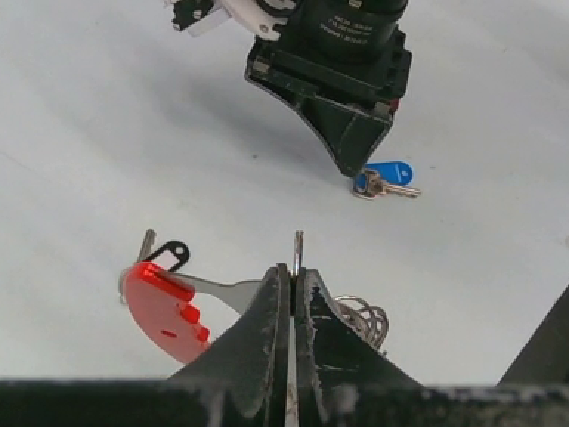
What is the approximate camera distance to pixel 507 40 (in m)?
0.54

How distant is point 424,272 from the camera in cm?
41.9

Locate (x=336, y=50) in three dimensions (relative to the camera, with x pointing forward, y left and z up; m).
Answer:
(0.347, -0.031, 0.098)

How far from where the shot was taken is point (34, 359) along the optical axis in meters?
0.38

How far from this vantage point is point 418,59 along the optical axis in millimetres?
528

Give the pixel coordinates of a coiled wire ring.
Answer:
(365, 316)

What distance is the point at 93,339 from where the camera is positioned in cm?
39.1

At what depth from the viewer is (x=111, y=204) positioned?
44.6 cm

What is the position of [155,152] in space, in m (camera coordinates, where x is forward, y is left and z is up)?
(0.471, 0.104, 0.049)

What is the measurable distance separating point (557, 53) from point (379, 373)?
0.54 metres

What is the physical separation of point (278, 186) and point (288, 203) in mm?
17

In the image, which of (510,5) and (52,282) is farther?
(510,5)

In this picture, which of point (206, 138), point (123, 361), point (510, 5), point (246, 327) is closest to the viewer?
point (246, 327)

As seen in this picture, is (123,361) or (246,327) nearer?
(246,327)

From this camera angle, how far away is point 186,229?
43.6 cm

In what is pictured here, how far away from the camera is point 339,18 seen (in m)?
0.33

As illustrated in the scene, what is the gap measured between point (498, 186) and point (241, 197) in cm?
20.5

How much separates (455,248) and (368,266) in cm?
6.8
